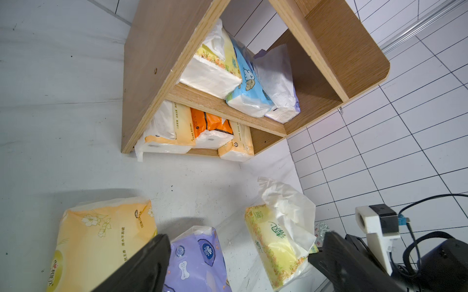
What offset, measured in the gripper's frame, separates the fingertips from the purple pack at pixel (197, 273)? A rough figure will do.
Left: 7 centimetres; down: 19 centimetres; forward: 8 centimetres
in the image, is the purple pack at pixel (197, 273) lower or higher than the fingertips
Lower
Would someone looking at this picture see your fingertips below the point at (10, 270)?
No
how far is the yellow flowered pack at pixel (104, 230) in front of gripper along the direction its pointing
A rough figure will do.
Approximately 7 centimetres
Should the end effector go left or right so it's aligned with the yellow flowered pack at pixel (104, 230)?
Left
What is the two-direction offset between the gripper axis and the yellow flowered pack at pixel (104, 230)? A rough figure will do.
Left: 17 centimetres; down: 9 centimetres
